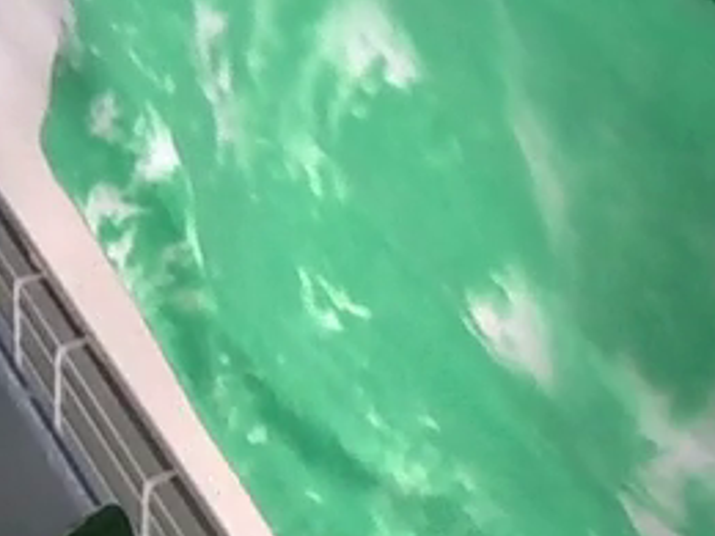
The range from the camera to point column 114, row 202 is 32 centimeters.
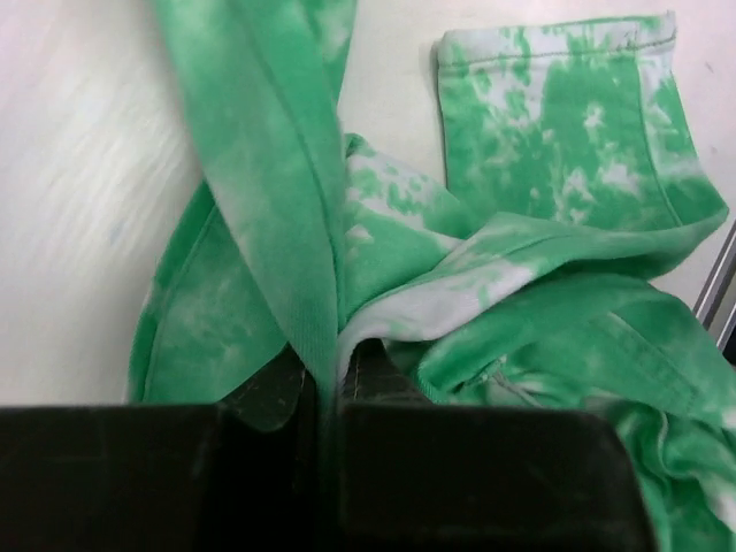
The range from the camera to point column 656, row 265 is 19 centimeters.
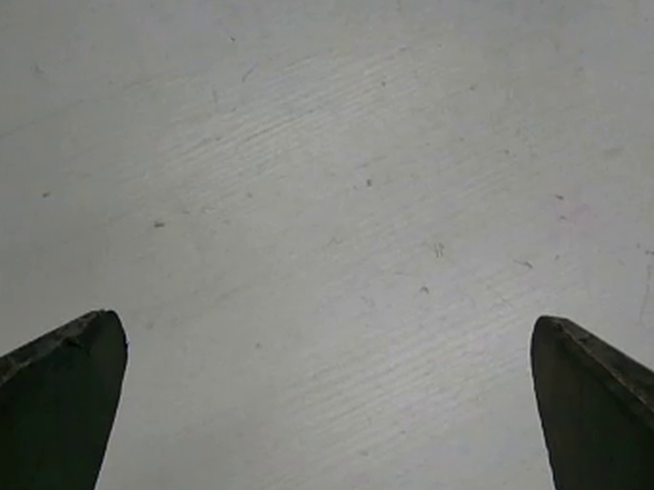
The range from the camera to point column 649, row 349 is 37 centimeters.
